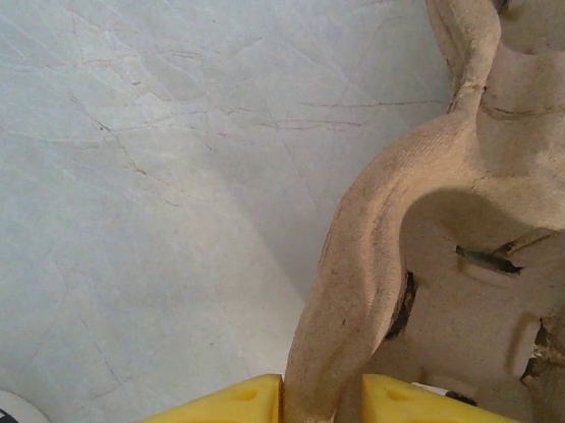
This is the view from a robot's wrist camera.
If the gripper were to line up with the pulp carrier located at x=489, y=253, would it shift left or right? right
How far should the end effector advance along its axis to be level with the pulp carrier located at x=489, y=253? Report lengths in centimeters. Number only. 4.7
